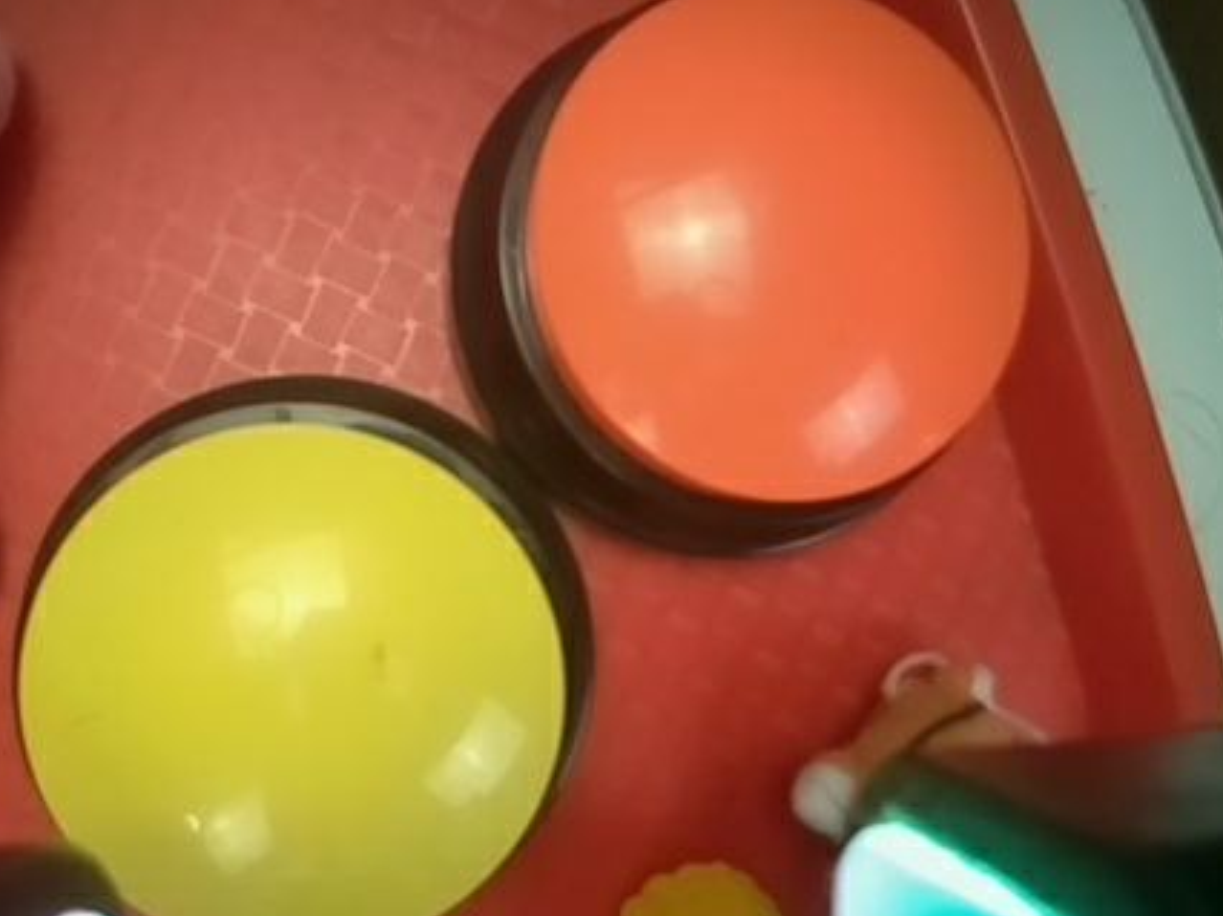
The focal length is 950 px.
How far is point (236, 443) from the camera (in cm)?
11.6
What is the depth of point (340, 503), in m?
0.12
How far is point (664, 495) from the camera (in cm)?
12.9
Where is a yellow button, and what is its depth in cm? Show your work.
Position in the image: (294, 699)
Edges: (103, 497), (483, 877)
Span in pixels = sqrt((483 - 103)^2 + (877 - 497)^2) = 537 px
Real span: about 6.7 cm
Distance = focal length * real span / span in pixels = 950 * 6.7 / 537 = 11.9 cm
